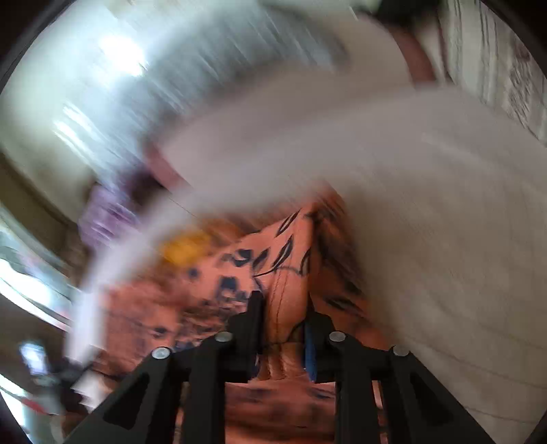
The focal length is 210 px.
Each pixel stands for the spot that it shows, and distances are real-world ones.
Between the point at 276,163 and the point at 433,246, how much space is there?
268 mm

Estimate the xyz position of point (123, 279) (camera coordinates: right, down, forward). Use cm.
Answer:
(-33.5, 8.6, 36.1)

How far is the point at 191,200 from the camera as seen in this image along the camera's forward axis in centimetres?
39.8

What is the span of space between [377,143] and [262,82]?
10.75 inches

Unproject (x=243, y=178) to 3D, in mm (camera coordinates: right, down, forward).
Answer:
(-59, -108, 353)

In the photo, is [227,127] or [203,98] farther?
[227,127]

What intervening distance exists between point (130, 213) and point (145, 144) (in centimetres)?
19.1

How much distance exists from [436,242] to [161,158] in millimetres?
597

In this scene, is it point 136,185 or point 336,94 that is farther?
point 136,185

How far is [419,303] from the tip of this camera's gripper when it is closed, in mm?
121

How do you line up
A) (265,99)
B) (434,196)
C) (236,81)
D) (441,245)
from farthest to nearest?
(265,99)
(236,81)
(434,196)
(441,245)

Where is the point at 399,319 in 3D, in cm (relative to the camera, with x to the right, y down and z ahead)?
(10.2, 6.6, 14.5)

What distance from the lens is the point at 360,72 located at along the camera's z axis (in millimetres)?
324

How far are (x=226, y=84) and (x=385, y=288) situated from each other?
441 mm

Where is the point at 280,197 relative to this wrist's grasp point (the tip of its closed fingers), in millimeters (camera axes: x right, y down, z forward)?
(2, -94, 154)

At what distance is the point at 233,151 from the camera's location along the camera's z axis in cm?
44.4

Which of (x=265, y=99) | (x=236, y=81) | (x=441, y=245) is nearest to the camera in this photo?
(x=441, y=245)

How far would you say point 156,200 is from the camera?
1.639 feet

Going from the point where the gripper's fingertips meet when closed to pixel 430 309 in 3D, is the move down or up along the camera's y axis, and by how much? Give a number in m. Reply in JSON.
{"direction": "down", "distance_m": 0.022}

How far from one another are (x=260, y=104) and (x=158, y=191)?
377mm

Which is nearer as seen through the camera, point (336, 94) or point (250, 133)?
point (336, 94)

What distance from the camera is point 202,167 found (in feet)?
1.582

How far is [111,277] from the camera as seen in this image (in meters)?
0.401

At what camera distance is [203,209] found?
35.6 centimetres

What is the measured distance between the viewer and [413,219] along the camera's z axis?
0.603 feet

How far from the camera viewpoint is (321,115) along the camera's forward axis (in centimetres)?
37.4

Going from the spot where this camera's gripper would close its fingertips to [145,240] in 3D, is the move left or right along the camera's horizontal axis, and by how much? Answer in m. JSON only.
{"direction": "left", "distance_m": 0.296}
